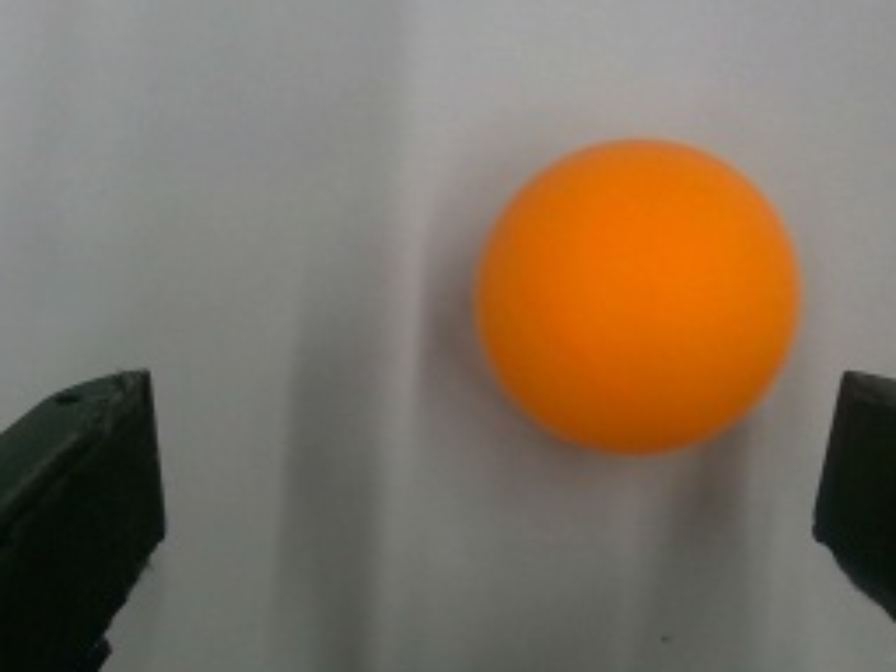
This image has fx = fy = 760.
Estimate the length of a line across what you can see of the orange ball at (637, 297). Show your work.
Actual span ≈ 4.1 cm
Edges: (637, 141), (637, 453)
Span in pixels = 453 - 141 = 312 px
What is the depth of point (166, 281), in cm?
13.3
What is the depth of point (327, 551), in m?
0.129
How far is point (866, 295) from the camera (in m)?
0.119
